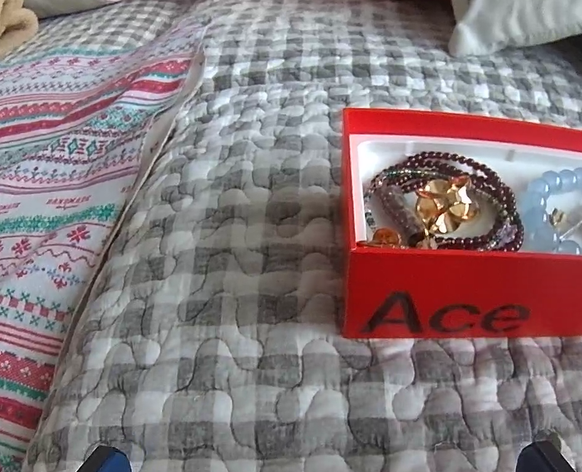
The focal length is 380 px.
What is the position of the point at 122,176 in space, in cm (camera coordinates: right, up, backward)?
(-13.0, 4.9, -33.4)

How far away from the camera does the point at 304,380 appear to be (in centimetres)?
17.7

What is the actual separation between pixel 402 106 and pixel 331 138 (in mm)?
73

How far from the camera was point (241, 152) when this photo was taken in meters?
0.286

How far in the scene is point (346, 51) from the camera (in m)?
0.418

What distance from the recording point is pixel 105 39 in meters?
0.568

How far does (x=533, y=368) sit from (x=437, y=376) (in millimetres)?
46

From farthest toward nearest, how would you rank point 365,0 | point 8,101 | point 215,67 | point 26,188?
point 365,0 > point 8,101 > point 215,67 > point 26,188

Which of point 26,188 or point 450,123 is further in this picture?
point 26,188

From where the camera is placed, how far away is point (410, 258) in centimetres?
15.1

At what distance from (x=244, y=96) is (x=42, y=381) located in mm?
249

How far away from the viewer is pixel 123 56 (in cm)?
50.8

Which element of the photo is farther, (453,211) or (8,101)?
(8,101)

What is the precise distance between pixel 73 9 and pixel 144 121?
0.512 m

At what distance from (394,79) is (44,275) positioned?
1.060 feet

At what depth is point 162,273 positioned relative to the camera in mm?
223

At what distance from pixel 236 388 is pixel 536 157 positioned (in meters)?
0.186

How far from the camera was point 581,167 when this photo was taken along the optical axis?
7.90 inches

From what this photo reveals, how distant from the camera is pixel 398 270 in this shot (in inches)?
6.13

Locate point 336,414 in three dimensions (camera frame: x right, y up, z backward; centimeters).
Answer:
(1.7, -6.9, -16.6)

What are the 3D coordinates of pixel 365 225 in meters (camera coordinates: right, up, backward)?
(0.030, 0.004, -0.182)

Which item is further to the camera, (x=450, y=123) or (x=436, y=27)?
(x=436, y=27)

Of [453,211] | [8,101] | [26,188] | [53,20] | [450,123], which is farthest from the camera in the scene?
[53,20]
